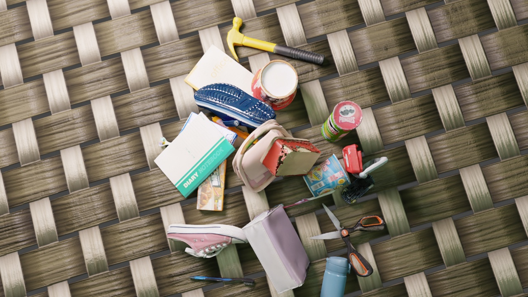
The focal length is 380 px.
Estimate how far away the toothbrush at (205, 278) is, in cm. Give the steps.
Edges: (190, 278), (254, 281)
Actual size parallel to the image plane ≈ 18.5 cm
Size in pixels = √((254 - 190)² + (281 - 278)²) = 64 px
Distance from the camera = focal length · actual size / size in pixels = 380 · 18.5 / 64 = 109.8 cm
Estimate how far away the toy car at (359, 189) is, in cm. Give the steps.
Edges: (344, 200), (371, 176)
Actual size parallel to the image plane ≈ 10.7 cm
Size in pixels = √((371 - 344)² + (200 - 176)²) = 36 px
Distance from the camera = focal length · actual size / size in pixels = 380 · 10.7 / 36 = 112.9 cm
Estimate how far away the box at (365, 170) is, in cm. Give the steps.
Edges: (342, 149), (382, 165)
Actual size parallel to the image plane ≈ 11.6 cm
Size in pixels = √((382 - 342)² + (165 - 149)²) = 43 px
Distance from the camera = focal length · actual size / size in pixels = 380 · 11.6 / 43 = 102.5 cm
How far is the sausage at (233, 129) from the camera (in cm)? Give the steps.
Edges: (212, 117), (257, 142)
Actual size parallel to the image plane ≈ 15.2 cm
Size in pixels = √((257 - 212)² + (142 - 117)²) = 51 px
Distance from the camera = focal length · actual size / size in pixels = 380 · 15.2 / 51 = 113.3 cm
